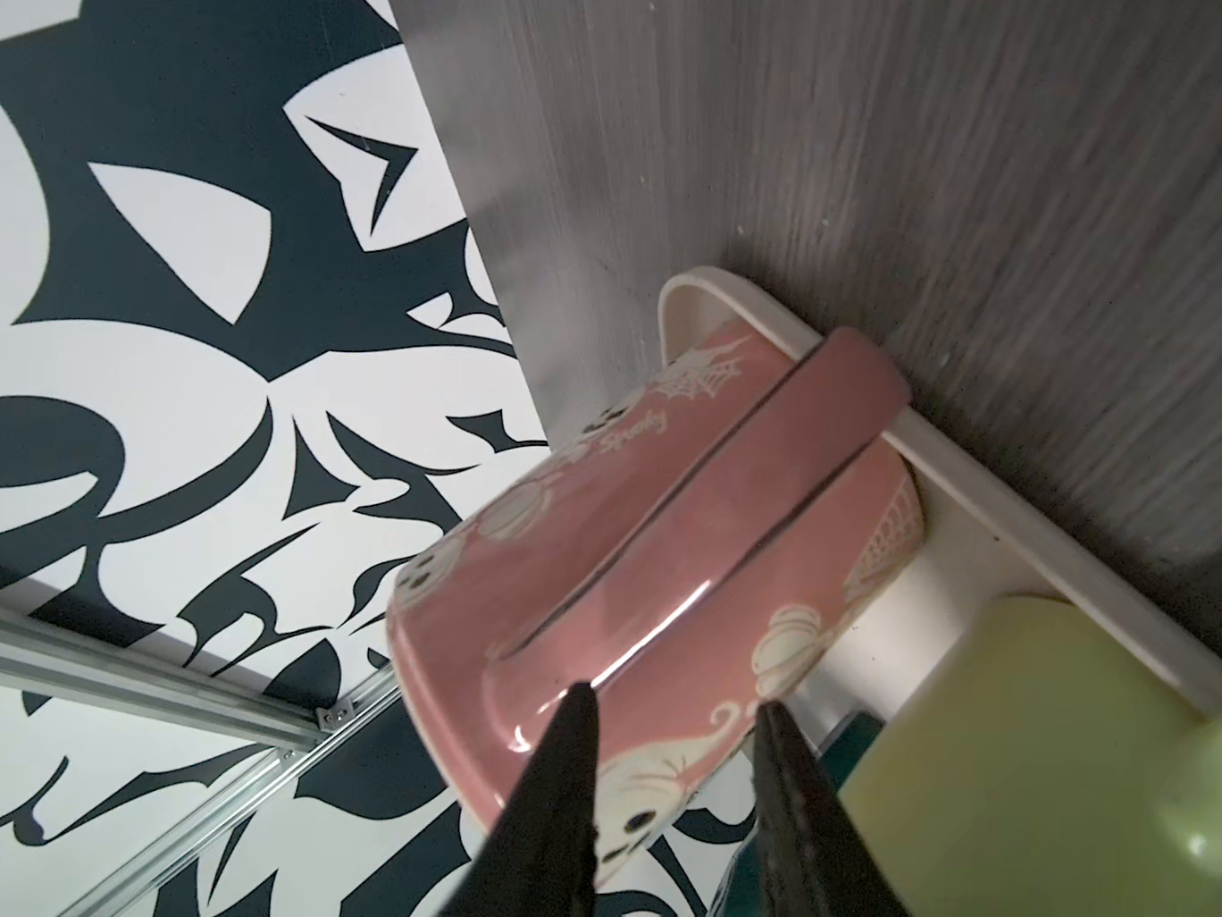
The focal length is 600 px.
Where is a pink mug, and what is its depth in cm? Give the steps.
Pixel: (665, 572)
Endpoints: (442, 770), (877, 439)
Size in the image = √((877 - 442)² + (770 - 439)²) = 547 px
True size ≈ 10.3 cm
Distance = focal length · true size / size in the image = 600 · 10.3 / 547 = 11.3 cm
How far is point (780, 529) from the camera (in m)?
0.120
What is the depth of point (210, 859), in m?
0.710
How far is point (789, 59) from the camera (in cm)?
12.2
